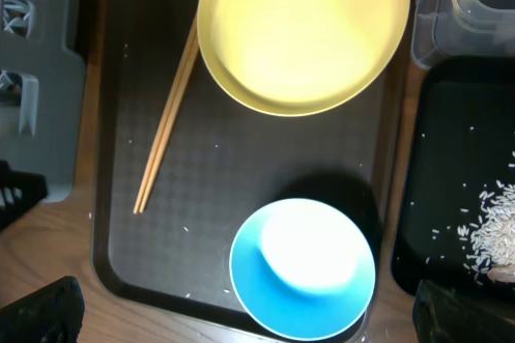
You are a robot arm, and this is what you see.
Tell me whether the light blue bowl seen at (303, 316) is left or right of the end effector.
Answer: right
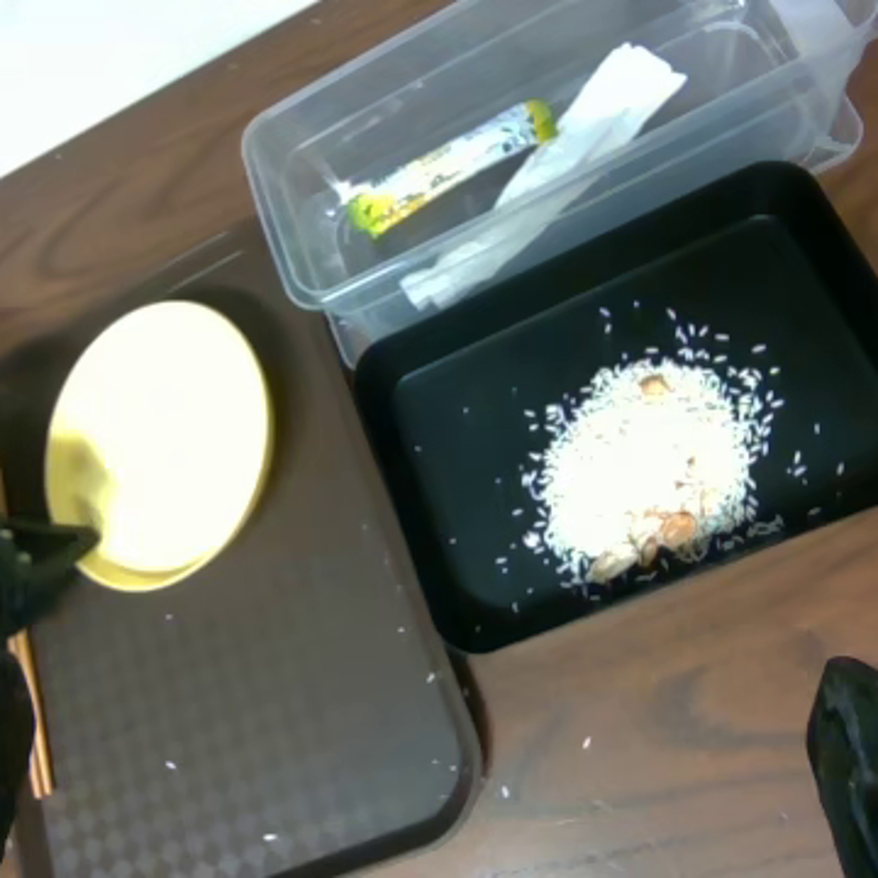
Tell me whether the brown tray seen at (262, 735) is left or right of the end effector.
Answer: left
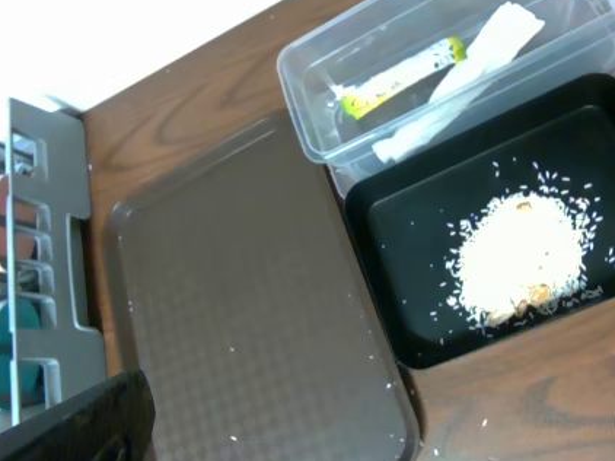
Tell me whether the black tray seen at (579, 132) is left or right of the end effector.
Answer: right
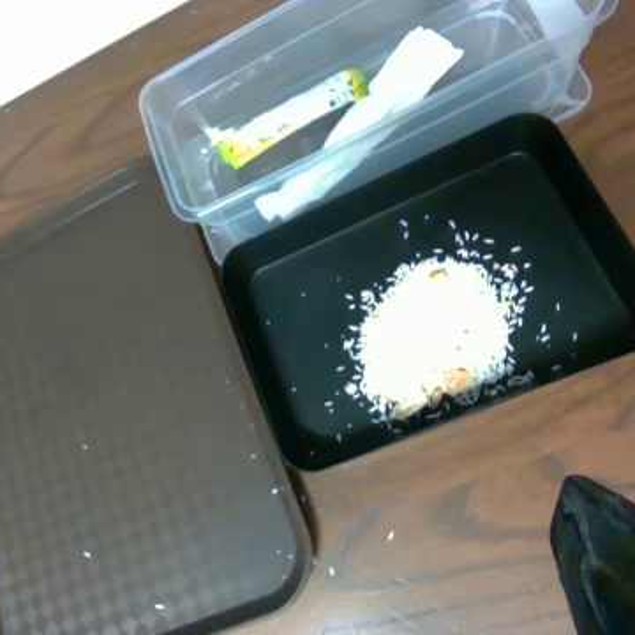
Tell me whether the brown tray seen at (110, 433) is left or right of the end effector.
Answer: left
